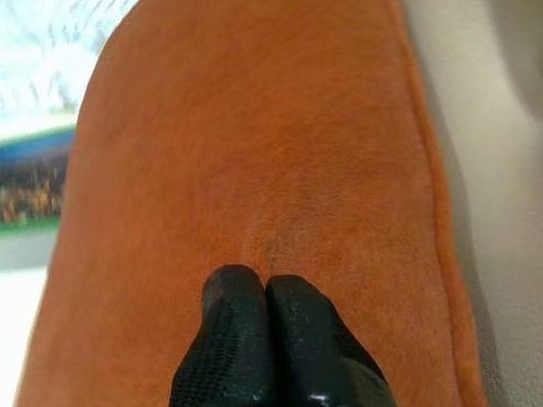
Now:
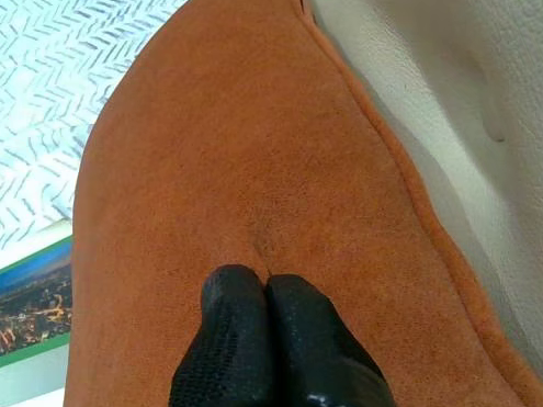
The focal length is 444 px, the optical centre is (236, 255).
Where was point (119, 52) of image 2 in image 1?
out of view
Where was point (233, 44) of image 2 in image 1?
out of view
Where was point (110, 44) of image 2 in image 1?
out of view
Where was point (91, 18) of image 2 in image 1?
out of view
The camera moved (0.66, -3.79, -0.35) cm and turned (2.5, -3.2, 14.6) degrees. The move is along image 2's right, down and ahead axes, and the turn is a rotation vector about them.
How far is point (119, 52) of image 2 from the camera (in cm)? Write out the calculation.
Same point in image 1: out of view, so can't triangulate
Depth by eye: about 51.3 cm
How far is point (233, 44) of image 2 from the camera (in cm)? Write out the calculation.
Same point in image 1: out of view, so can't triangulate
Depth by eye: about 17.5 cm
